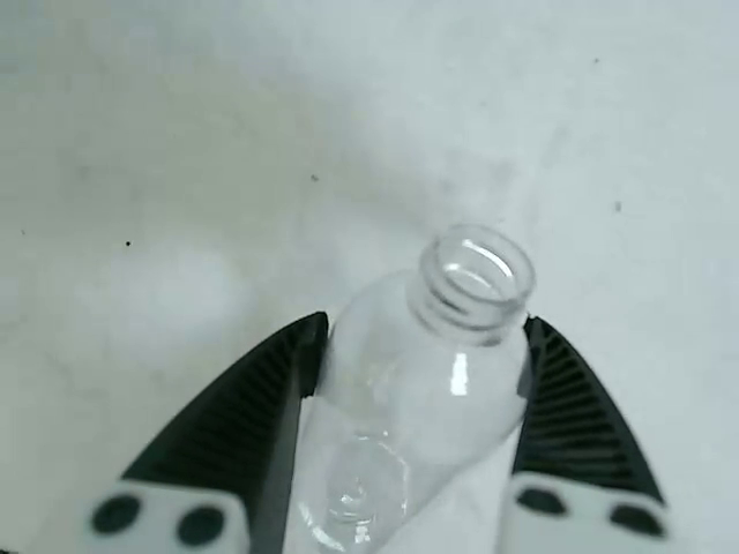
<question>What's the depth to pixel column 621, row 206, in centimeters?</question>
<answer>It's roughly 15.2 cm from the lens.</answer>
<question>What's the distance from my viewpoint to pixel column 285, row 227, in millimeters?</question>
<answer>I'd estimate 148 mm.</answer>
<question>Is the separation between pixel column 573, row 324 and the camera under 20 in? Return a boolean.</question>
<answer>true</answer>
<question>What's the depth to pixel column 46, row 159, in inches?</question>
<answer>About 5.5 in from the camera.</answer>
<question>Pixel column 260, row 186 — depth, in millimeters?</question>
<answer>144 mm or so.</answer>
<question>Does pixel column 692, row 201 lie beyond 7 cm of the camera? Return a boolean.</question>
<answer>true</answer>
